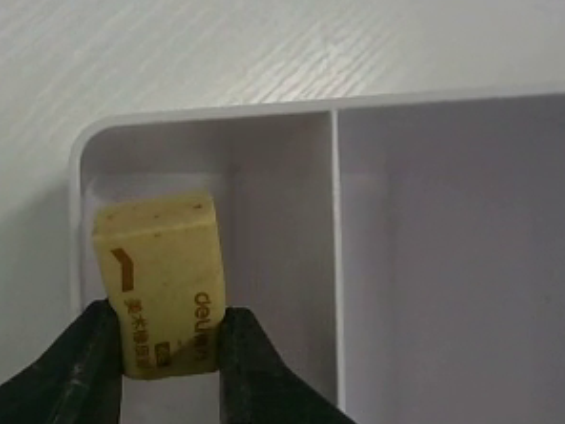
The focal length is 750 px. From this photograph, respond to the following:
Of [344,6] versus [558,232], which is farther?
[344,6]

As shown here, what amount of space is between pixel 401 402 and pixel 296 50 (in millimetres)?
111

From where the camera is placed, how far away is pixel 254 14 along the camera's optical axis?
0.747 ft

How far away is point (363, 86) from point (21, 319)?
12.4 cm

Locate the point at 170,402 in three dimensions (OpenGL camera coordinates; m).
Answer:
(-0.032, -0.055, -0.212)

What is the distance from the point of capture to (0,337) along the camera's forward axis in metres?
0.201

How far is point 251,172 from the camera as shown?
0.650 feet

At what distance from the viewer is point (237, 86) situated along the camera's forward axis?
0.225 metres

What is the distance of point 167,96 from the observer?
21.8 cm

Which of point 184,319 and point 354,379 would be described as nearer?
point 184,319

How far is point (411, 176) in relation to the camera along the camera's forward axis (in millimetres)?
218

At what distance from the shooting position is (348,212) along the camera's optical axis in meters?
0.228

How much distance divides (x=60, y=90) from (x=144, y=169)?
0.036 metres

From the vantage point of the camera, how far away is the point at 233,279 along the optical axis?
0.210m

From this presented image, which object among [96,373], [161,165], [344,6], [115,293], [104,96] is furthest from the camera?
[344,6]

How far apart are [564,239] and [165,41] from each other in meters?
0.128

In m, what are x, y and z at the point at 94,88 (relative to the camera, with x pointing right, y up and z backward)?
(-0.055, 0.036, -0.212)

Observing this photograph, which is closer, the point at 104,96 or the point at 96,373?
the point at 96,373

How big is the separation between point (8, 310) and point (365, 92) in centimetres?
12.5

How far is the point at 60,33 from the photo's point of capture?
0.691ft

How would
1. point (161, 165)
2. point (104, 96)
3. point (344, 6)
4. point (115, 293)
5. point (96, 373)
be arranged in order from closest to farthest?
point (96, 373), point (115, 293), point (161, 165), point (104, 96), point (344, 6)

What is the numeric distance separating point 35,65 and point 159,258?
107 mm

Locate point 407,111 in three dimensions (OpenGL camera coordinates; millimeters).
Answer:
(22, 18, -138)
